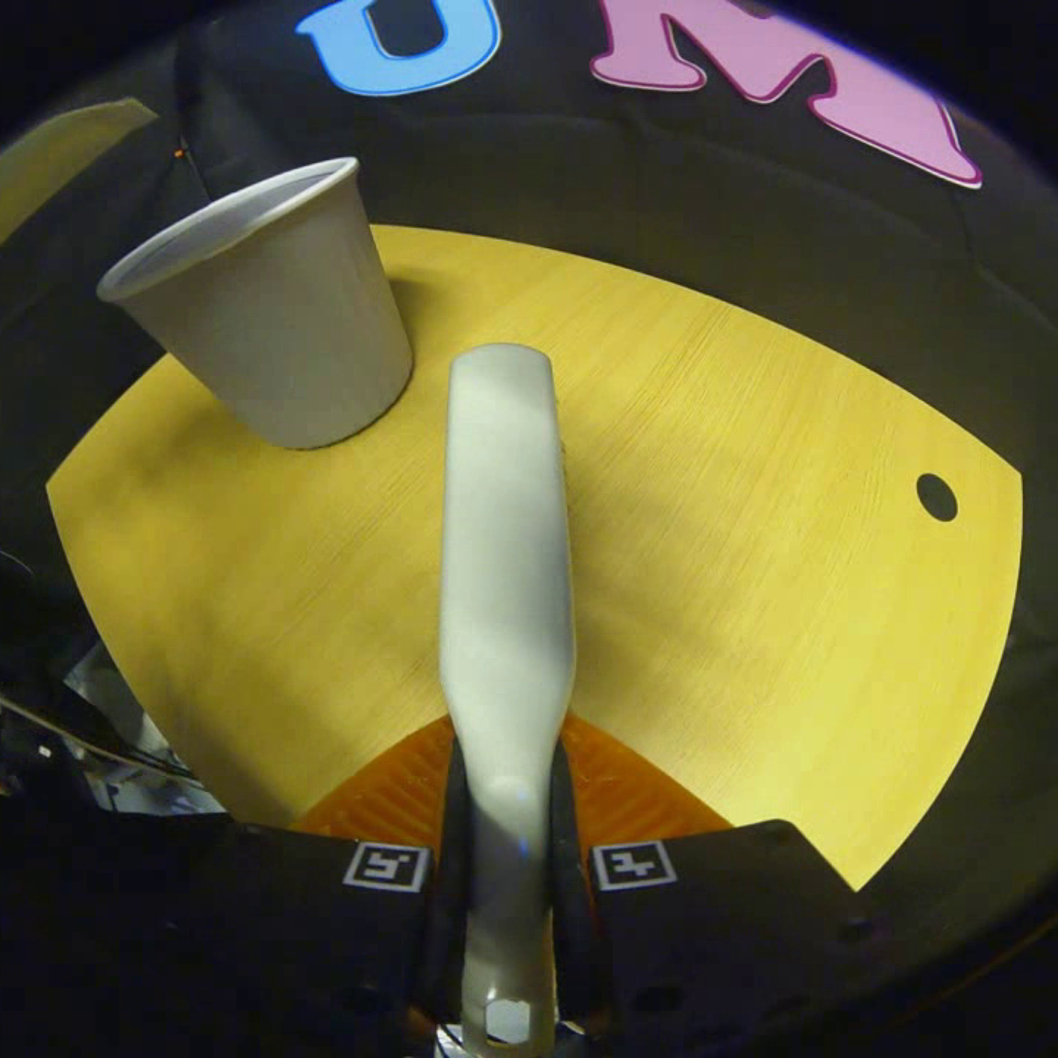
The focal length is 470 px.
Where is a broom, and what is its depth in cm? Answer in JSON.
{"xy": [507, 588], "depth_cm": 11.4}
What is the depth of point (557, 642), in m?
0.111
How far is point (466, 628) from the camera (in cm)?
11.2
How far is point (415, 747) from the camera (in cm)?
11.6
